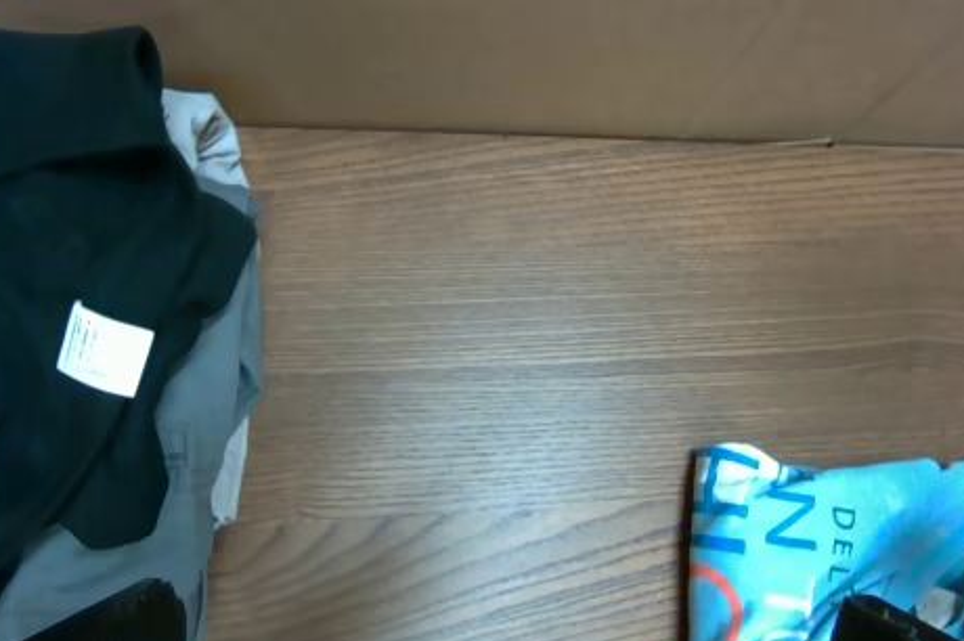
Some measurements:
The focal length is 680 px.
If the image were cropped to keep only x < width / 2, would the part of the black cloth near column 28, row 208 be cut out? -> no
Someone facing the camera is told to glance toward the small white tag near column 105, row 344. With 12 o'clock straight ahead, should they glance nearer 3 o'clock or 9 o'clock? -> 3 o'clock
